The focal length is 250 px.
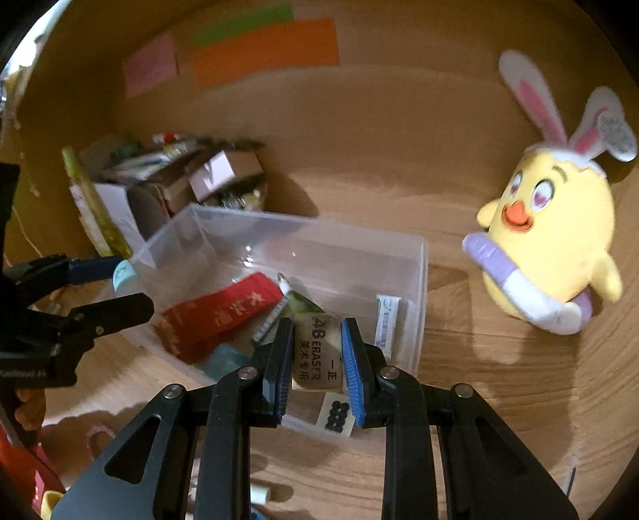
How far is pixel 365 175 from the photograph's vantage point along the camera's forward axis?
29.3 cm

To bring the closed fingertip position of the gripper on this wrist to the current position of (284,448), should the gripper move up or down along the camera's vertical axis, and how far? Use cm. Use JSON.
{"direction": "down", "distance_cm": 9.8}

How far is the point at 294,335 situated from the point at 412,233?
10.58 inches

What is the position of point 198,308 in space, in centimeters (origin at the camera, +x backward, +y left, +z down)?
(-22.0, 11.4, 4.1)

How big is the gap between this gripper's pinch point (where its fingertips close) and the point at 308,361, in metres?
0.023

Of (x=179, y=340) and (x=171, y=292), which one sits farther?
(x=171, y=292)

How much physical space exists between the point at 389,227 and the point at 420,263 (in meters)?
0.168

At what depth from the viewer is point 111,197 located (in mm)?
237

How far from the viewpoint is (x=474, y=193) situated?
0.838 ft

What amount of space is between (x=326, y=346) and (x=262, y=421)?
5.5 cm

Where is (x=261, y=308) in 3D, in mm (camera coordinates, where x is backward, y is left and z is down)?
(-234, 52, 41)

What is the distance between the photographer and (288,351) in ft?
0.299

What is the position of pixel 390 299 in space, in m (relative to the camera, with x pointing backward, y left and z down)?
(-0.227, -0.072, 0.031)

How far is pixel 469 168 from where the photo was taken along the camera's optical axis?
23.8 centimetres

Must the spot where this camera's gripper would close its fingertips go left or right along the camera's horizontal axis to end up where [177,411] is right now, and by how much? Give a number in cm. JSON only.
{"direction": "left", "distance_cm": 4.1}

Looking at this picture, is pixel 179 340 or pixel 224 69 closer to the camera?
pixel 179 340

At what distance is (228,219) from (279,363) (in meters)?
0.208

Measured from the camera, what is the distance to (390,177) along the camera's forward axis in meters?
0.284

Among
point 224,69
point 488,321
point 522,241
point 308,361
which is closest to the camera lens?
point 308,361

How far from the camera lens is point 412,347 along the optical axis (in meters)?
0.128

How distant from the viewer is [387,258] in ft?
0.696

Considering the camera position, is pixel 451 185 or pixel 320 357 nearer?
pixel 320 357

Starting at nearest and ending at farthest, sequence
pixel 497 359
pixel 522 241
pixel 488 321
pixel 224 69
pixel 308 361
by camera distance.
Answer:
1. pixel 308 361
2. pixel 522 241
3. pixel 497 359
4. pixel 488 321
5. pixel 224 69

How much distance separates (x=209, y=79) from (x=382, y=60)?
228 millimetres

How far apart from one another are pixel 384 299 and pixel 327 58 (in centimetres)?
26.9

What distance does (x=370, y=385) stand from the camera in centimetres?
7.0

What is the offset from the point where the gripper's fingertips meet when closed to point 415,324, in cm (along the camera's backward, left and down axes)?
(-0.8, -5.9, -0.1)
